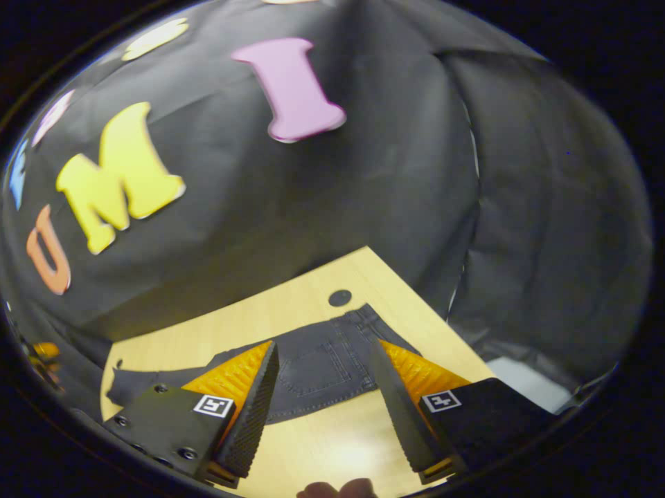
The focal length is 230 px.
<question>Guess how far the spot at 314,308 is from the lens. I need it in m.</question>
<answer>Roughly 0.463 metres.</answer>
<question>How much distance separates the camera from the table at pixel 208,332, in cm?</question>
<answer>It's roughly 47.1 centimetres from the lens.</answer>
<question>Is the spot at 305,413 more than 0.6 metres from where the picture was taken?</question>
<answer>No.</answer>
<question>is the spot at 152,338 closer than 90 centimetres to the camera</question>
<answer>Yes.</answer>
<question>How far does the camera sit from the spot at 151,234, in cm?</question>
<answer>Maybe 43.7 centimetres.</answer>
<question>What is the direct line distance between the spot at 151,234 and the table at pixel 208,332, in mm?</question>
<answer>About 331 millimetres.</answer>
